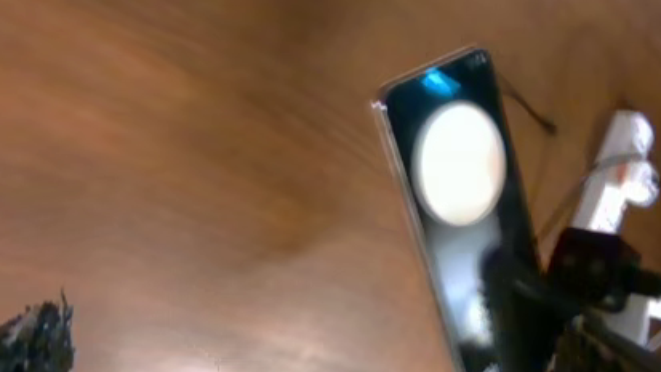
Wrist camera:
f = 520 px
**Question:** What left-right shift would put the TCP in line with the phone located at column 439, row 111?
A: 51 mm to the left B: 51 mm to the right
**Answer:** B

**Question:** Give the along-axis distance from the fingertip plane to the phone.
A: 142 mm B: 201 mm C: 284 mm D: 101 mm
**Answer:** A

